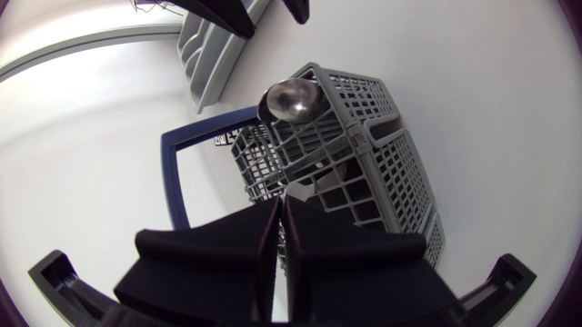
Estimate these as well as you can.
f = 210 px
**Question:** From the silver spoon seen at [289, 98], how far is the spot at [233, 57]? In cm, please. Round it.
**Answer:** 32

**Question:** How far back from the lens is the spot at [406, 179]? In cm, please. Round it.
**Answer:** 14

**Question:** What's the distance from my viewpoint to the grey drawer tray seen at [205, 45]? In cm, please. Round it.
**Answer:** 39

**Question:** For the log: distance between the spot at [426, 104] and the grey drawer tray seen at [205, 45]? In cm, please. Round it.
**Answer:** 42

